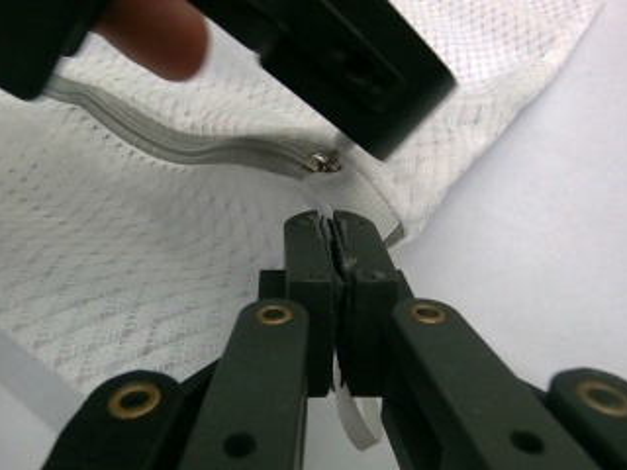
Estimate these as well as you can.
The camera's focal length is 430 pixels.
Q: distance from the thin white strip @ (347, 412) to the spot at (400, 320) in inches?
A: 1.6 inches
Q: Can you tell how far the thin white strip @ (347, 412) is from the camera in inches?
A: 3.9 inches
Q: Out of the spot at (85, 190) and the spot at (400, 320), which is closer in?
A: the spot at (400, 320)
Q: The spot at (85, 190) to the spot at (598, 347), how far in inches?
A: 7.3 inches
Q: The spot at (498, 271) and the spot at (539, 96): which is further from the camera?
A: the spot at (539, 96)
